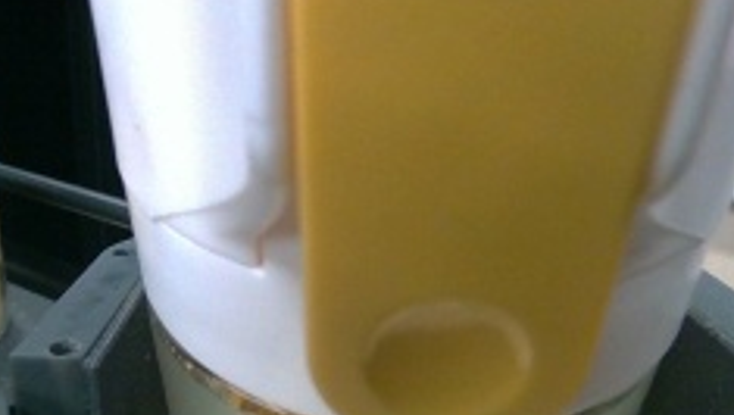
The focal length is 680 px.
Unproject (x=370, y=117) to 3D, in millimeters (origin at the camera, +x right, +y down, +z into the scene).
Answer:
(0, -6, 47)

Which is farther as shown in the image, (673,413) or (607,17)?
(673,413)

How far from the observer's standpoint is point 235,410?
6.6cm

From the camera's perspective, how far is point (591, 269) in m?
0.06

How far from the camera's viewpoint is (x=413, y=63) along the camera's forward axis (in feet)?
0.15

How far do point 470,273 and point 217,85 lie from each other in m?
0.02

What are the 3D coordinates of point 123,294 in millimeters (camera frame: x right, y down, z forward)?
(-30, 11, 82)

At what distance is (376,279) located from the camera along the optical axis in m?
0.05

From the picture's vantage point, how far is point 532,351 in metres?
0.06

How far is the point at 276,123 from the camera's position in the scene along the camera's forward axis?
49 millimetres

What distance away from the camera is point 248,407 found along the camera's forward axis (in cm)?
6.5

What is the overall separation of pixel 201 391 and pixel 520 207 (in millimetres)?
38

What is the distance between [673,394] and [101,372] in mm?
68

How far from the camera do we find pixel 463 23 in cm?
4.5

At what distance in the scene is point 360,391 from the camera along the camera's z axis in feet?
0.19

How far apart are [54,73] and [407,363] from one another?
1593 millimetres

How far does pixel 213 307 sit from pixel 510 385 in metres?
0.03

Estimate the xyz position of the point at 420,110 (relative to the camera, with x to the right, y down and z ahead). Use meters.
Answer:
(0.004, -0.007, 0.047)

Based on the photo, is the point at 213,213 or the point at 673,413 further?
the point at 673,413

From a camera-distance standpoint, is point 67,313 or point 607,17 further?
point 67,313
